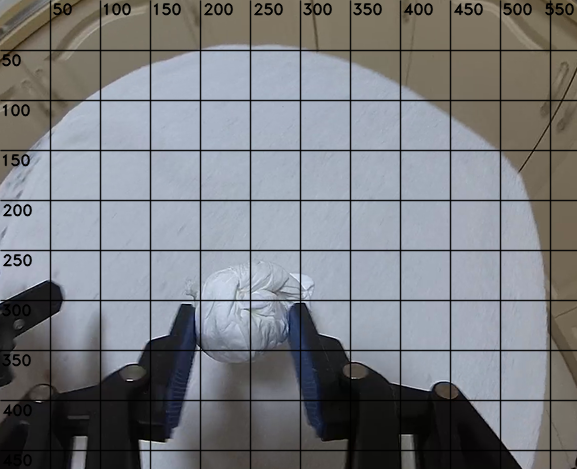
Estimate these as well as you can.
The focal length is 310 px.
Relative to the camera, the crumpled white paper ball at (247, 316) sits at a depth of 11.7cm.
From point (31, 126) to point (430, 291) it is 90.7cm.
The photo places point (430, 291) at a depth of 16.2cm.
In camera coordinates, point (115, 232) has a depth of 20.2cm.
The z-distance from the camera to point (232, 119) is 23.5cm.
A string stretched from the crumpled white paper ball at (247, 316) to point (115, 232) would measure 14.1cm.
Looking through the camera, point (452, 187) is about 18.8cm away.
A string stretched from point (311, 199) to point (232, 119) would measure 9.8cm.
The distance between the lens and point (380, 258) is 17.5cm.
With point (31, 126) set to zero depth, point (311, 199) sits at -38.2cm.
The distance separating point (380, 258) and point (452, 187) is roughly 7.4cm.
